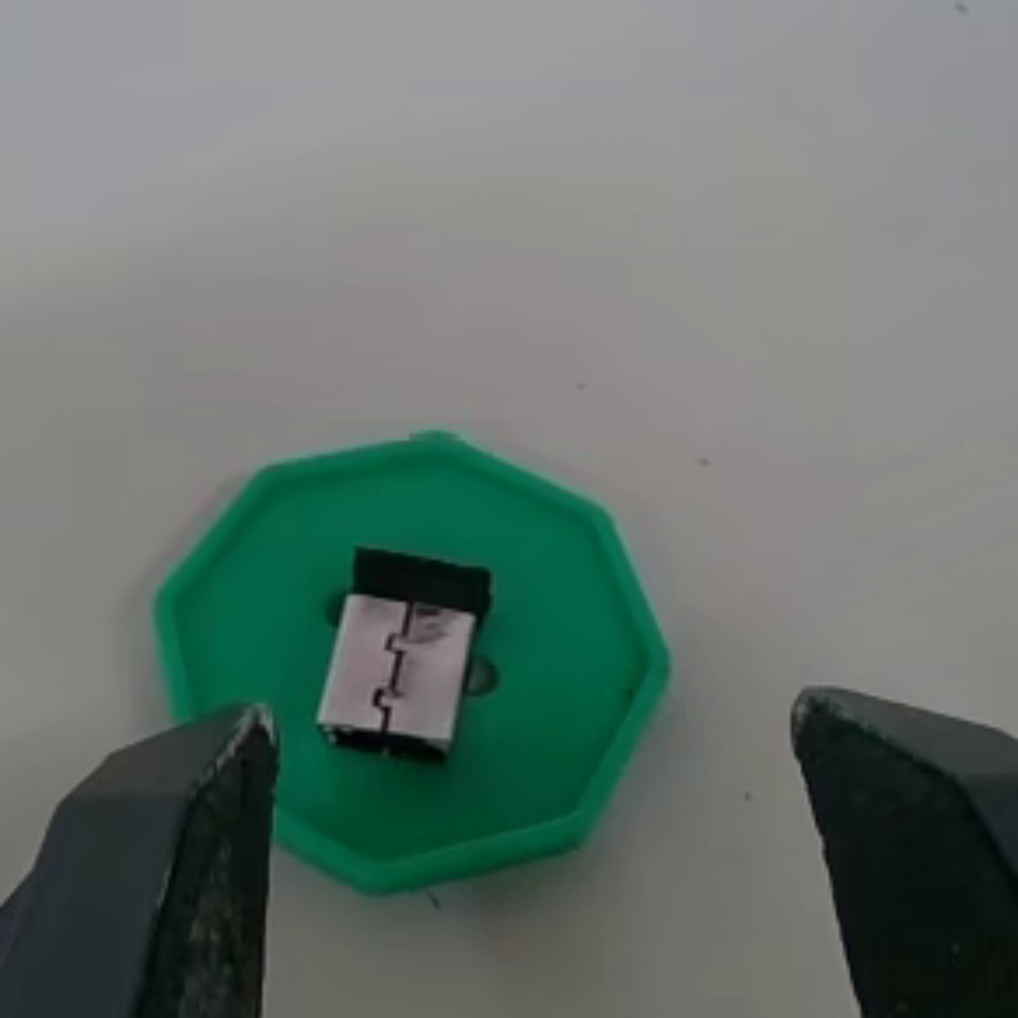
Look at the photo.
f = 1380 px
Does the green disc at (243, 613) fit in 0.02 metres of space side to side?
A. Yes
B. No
B
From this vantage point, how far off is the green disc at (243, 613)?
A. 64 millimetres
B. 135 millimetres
B
